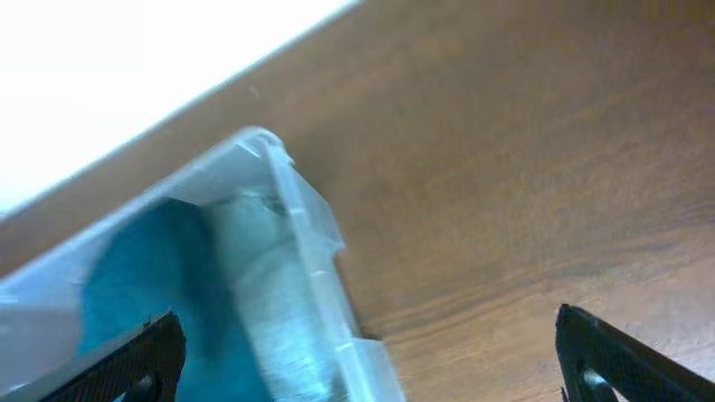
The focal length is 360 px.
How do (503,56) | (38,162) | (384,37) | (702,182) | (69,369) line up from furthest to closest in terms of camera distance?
(38,162)
(384,37)
(503,56)
(702,182)
(69,369)

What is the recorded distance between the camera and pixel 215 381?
313mm

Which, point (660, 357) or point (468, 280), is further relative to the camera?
point (468, 280)

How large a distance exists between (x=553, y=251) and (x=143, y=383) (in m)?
0.336

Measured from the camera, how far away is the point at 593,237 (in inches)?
12.44

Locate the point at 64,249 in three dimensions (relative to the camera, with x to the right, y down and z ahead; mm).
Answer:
(-276, 48, 342)

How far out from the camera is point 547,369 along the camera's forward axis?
30.2cm

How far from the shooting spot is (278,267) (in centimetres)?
33.2

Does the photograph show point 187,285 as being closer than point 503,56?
Yes

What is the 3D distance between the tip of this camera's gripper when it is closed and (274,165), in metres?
0.217

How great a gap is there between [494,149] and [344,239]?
182 mm

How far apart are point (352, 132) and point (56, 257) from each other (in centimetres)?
32.6

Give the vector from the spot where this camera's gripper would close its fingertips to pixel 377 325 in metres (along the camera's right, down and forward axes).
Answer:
(0.023, 0.090, 0.265)

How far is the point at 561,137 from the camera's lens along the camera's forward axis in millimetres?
348

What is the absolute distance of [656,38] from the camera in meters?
0.343

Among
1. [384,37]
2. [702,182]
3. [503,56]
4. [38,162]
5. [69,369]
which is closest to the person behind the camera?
[69,369]

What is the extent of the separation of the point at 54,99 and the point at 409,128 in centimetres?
45.0

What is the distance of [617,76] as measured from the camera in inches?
13.60

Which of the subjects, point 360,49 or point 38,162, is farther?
point 38,162

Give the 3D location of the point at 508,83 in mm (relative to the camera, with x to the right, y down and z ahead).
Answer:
(163, -123, 381)

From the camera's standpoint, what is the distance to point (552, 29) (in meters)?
0.380

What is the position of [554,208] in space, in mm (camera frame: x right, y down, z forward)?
(185, 8, 333)

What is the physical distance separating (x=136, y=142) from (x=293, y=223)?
42.1cm

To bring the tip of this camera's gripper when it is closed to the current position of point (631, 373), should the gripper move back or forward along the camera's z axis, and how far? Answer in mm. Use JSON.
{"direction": "back", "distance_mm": 29}

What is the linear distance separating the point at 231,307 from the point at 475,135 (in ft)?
0.970

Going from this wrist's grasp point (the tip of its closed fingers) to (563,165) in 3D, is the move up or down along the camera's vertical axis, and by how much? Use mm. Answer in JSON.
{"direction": "up", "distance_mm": 67}

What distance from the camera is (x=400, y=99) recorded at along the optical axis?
42.0 cm
